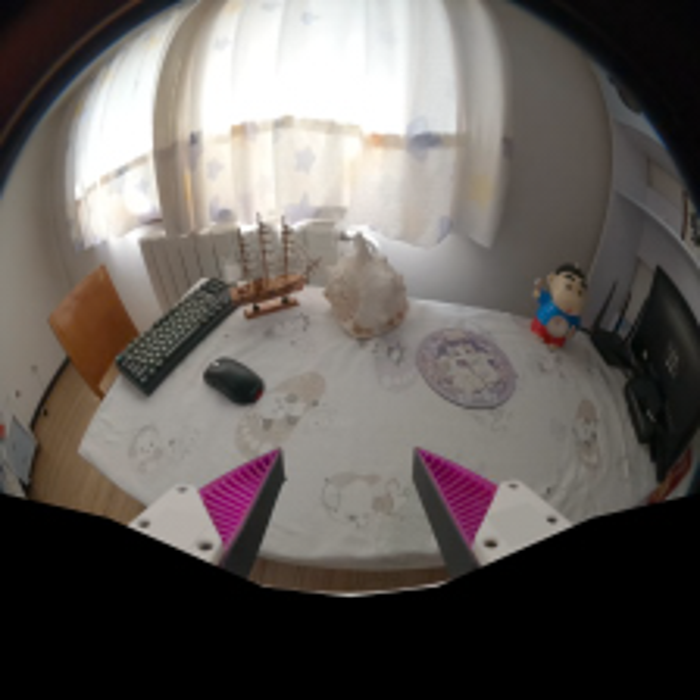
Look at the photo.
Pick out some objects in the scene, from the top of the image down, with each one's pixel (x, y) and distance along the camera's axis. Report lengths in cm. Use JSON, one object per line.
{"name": "white radiator", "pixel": [173, 264], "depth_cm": 89.2}
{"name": "wooden model ship", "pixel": [267, 282], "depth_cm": 57.7}
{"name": "large conch shell", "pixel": [364, 292], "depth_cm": 53.8}
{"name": "cartoon boy figurine", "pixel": [560, 310], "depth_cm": 52.6}
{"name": "black keyboard", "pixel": [185, 326], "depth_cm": 52.0}
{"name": "purple round placemat", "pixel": [464, 367], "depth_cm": 53.0}
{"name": "black computer mouse", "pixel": [232, 379], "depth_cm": 43.8}

